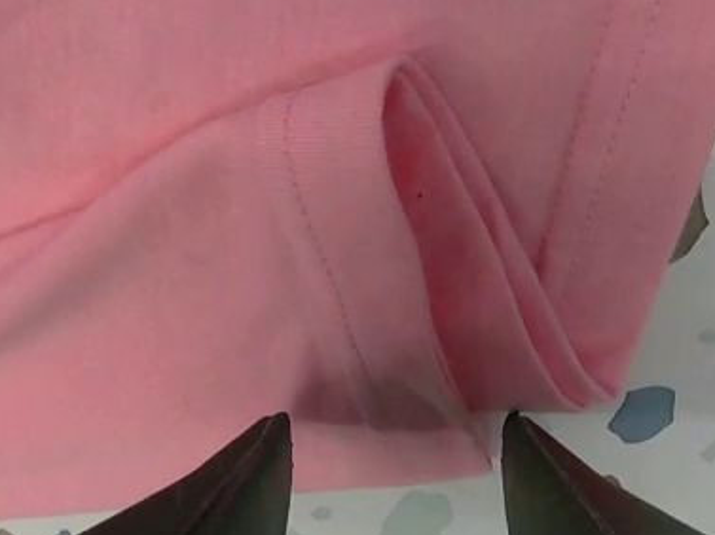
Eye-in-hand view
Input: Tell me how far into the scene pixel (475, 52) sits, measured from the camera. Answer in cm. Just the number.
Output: 12.5
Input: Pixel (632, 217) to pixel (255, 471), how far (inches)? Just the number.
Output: 3.0
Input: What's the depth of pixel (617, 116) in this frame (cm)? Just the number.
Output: 12.5
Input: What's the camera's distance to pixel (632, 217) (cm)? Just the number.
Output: 13.0
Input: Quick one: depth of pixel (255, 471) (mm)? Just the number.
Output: 112
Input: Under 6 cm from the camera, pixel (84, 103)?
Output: no
